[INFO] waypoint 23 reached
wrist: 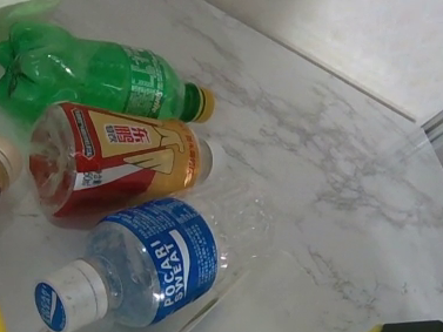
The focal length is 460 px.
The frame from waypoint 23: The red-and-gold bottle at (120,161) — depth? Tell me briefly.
That's 25.9cm.
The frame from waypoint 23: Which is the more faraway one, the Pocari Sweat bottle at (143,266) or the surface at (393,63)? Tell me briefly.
The surface at (393,63), by depth.
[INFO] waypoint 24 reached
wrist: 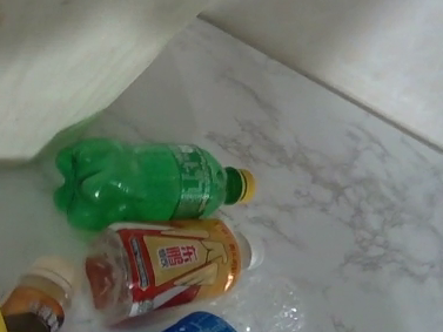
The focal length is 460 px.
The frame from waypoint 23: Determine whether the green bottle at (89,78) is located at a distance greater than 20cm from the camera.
Yes.
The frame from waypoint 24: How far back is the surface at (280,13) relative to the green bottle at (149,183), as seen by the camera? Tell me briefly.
24.5cm, approximately.
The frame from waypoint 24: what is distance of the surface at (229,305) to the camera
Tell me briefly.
36.0cm.
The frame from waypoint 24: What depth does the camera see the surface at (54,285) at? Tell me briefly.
Approximately 25.7cm.
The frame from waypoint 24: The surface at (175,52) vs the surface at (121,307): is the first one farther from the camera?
Yes.
